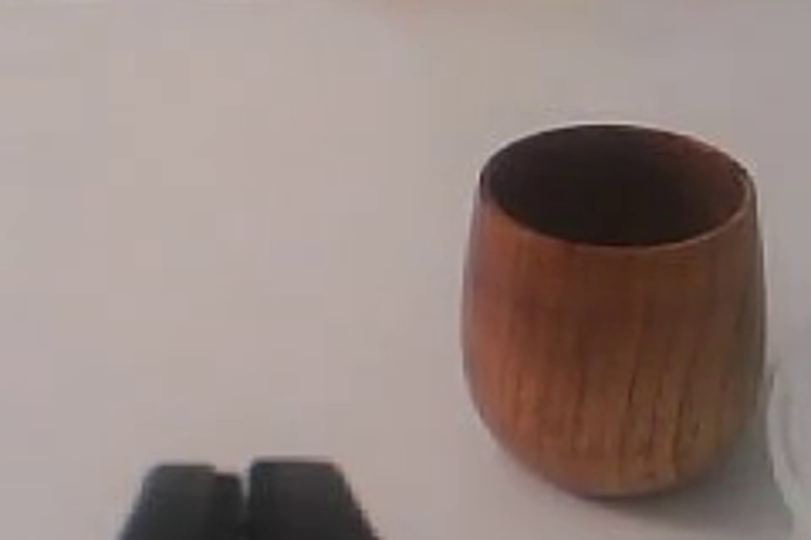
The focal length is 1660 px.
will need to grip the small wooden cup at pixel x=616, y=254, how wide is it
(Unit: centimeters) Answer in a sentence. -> A grasp on the small wooden cup at pixel x=616, y=254 requires a jaw opening of about 7 cm.
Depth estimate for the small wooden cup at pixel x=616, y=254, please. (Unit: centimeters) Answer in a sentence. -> The estimated depth of the small wooden cup at pixel x=616, y=254 from the camera is 38 cm.
